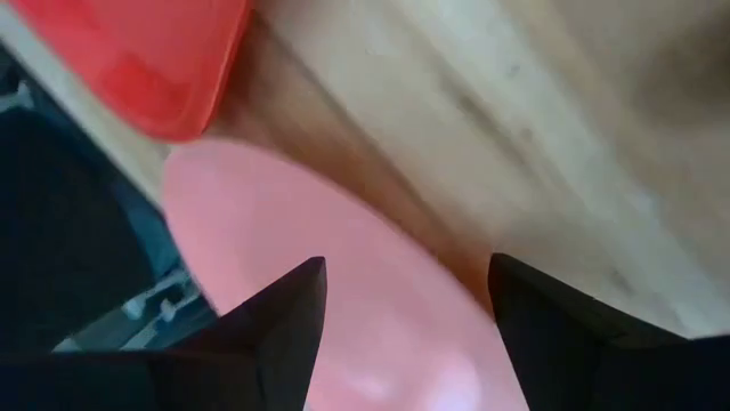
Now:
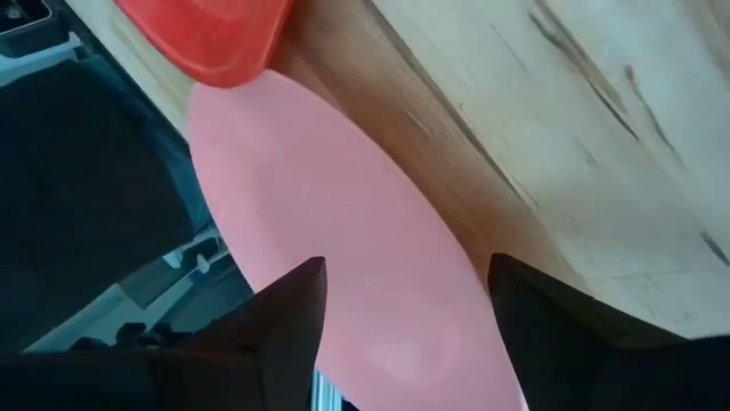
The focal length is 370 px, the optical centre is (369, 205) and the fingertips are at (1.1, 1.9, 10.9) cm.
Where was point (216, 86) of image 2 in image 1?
[169, 139]
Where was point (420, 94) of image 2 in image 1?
[359, 147]
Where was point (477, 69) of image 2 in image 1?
[404, 126]
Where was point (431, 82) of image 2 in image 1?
[368, 137]
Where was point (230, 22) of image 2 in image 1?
[176, 84]
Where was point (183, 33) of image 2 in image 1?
[131, 88]
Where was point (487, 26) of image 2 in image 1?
[408, 90]
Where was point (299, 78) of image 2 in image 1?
[249, 136]
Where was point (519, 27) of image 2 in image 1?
[434, 93]
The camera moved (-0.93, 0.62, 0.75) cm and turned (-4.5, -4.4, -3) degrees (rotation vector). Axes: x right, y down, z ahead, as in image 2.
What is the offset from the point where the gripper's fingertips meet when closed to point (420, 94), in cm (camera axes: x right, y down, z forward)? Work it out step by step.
In image 1: (359, 147)
Lens distortion: small
With the camera's turn undone = (359, 147) rotated by (4.5, 4.4, 3) degrees = (391, 117)
Disparity in x = 391 − 420 = -29 px
Pixels from centre = 391 − 369 = 22 px
Depth = (focal length × move right − pixels from centre × move ahead) / disparity = (370 × (-0.93) − 22 × 0.75) / (-29) = (-344.1 − 16.5) / (-29) = -360.6 / (-29) = 12.4 cm
Right of the camera = (x − centre x) × depth / focal length = (420 − 369) × 12.4 / 370 = 1.7 cm
Down from the camera = (y − centre y) × depth / focal length = (94 − 205) × 12.4 / 370 = -3.7 cm
From the fingertips = (right, down, depth) − fingertips = (1.7, -3.7, 12.4) − (1.1, 1.9, 10.9) = (0.6, -5.6, 1.5) cm
Would the fingertips close on that exact spot? no
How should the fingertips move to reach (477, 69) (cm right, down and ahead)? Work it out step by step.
In image 1: (404, 126)
Lens distortion: small
With the camera's turn undone = (404, 126) rotated by (4.5, 4.4, 3) degrees = (439, 97)
Disparity in x = 439 − 477 = -38 px
Pixels from centre = 439 − 369 = 70 px
Depth = (focal length × move right − pixels from centre × move ahead) / disparity = (370 × (-0.93) − 70 × 0.75) / (-38) = (-344.1 − 52.5) / (-38) = -396.6 / (-38) = 10.4 cm
Right of the camera = (x − centre x) × depth / focal length = (477 − 369) × 10.4 / 370 = 3.0 cm
Down from the camera = (y − centre y) × depth / focal length = (69 − 205) × 10.4 / 370 = -3.8 cm
From the fingertips = (right, down, depth) − fingertips = (3.0, -3.8, 10.4) − (1.1, 1.9, 10.9) = (1.9, -5.7, -0.5) cm
Would the fingertips close on that exact spot? no
